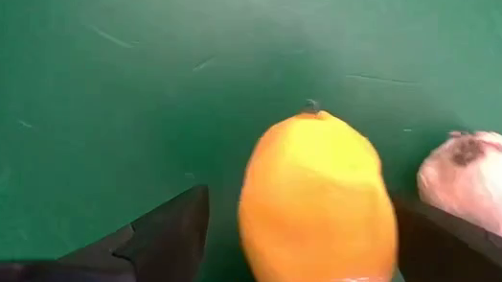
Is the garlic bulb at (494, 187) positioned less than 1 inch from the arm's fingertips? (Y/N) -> N.
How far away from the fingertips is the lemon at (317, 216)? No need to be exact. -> 3 centimetres.
